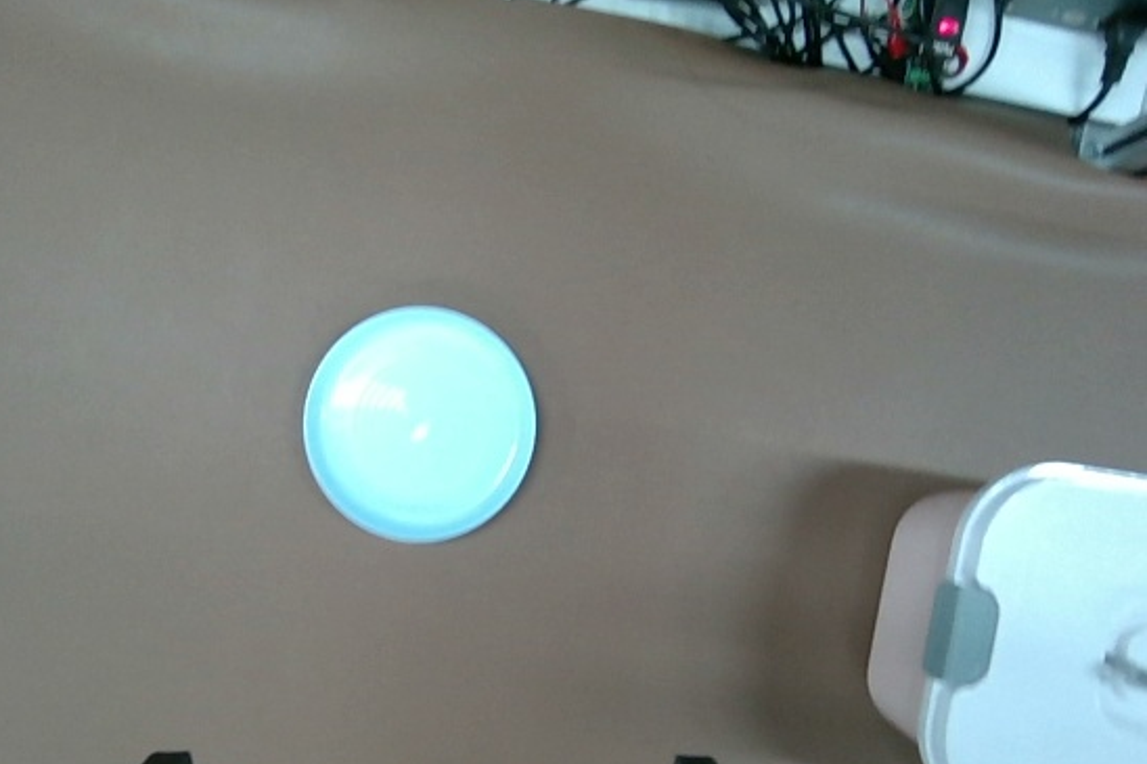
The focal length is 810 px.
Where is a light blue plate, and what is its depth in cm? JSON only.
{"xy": [419, 402], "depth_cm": 65.8}
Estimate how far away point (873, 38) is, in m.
0.652
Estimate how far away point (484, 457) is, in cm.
66.0
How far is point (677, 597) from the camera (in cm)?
67.4
